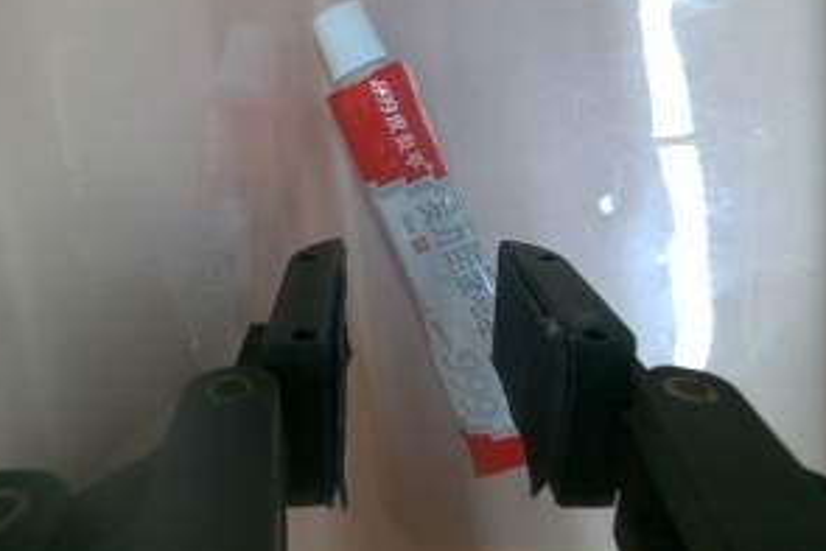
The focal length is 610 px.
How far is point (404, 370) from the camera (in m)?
0.175
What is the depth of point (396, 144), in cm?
14.8
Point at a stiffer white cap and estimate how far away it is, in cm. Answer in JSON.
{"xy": [345, 37], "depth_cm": 15.2}
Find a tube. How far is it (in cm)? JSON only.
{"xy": [376, 107], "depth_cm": 14.7}
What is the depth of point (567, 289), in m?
0.088
